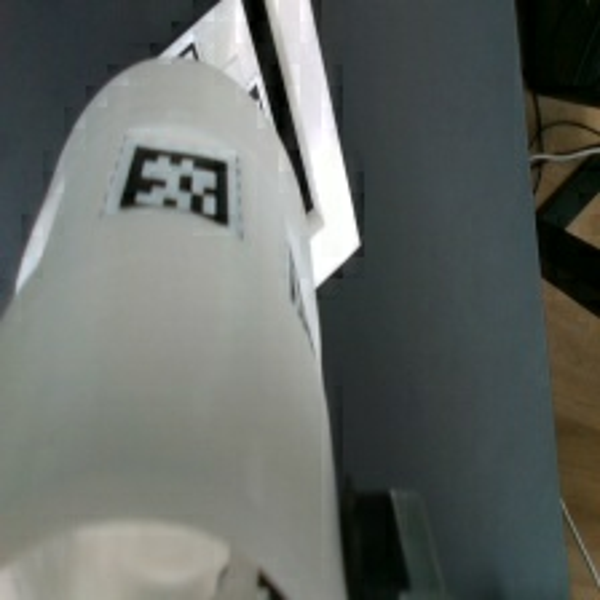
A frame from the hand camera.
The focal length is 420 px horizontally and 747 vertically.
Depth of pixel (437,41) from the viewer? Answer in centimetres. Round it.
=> about 31 centimetres
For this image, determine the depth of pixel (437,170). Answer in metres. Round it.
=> about 0.33 metres
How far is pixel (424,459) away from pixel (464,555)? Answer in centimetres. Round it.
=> about 8 centimetres
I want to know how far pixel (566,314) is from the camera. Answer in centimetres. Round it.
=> about 121 centimetres
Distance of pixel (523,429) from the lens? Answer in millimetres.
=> about 401 millimetres
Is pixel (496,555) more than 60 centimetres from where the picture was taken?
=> nope
